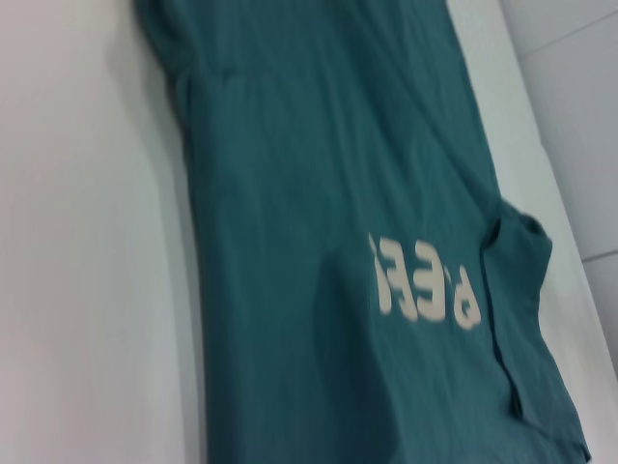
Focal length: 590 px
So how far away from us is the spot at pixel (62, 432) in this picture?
6.8in

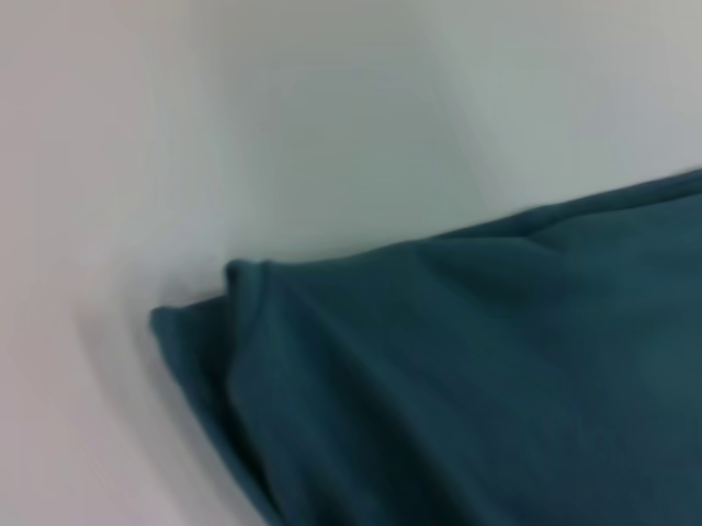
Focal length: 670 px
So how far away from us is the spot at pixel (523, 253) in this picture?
10.3in

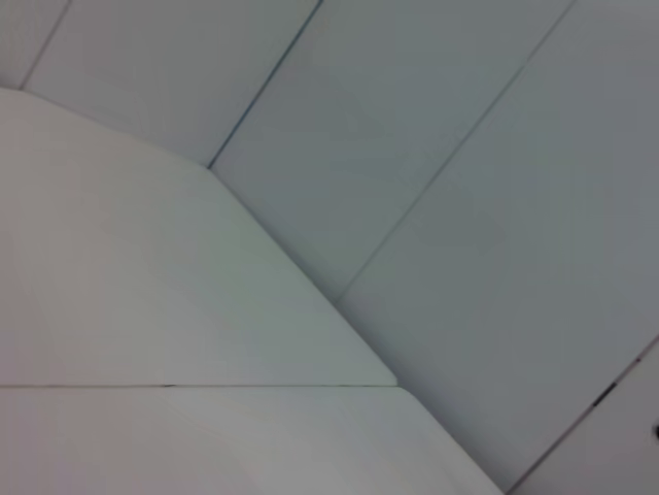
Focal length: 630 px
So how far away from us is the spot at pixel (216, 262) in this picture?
33.7in

